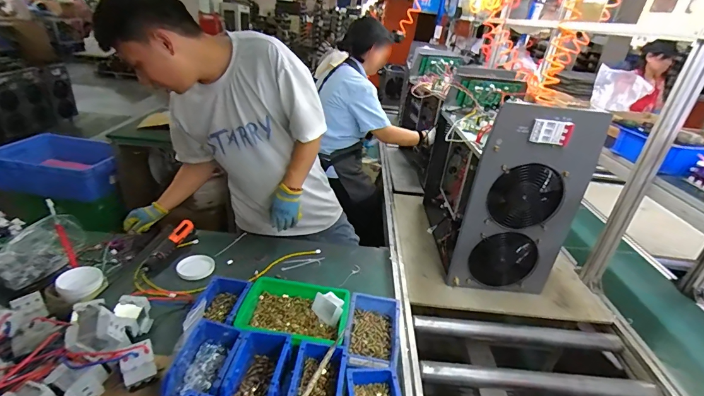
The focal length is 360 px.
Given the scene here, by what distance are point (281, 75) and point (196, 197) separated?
4.181ft

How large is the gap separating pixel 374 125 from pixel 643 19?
0.954 m

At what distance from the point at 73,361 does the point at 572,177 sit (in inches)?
46.16

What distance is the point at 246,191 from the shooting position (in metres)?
1.297

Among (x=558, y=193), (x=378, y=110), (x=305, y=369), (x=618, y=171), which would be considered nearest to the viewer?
(x=305, y=369)

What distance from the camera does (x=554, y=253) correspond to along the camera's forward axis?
103.9 centimetres

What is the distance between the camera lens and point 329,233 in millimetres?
1327

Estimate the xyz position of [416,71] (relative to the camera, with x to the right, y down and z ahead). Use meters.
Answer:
(0.350, -0.692, 1.968)

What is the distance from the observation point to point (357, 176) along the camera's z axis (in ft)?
5.682

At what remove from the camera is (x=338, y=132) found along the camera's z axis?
1.590 meters

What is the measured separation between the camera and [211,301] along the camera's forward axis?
878mm

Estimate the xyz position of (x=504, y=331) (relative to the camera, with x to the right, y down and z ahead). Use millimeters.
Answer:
(434, 380, 1025)

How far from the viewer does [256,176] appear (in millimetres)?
1241

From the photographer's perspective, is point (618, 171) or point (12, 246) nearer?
point (12, 246)

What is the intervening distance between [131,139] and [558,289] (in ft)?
6.825

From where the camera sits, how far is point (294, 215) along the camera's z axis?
1.155m

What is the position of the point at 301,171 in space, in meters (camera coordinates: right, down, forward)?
(-0.162, -0.085, 1.145)

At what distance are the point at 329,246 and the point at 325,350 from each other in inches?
19.38

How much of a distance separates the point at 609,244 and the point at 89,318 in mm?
1373

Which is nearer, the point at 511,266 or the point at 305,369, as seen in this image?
the point at 305,369

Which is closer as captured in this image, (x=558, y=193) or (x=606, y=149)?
(x=558, y=193)

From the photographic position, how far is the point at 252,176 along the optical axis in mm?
1236

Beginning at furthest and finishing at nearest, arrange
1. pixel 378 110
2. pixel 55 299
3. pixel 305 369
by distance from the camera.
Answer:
pixel 378 110 → pixel 55 299 → pixel 305 369
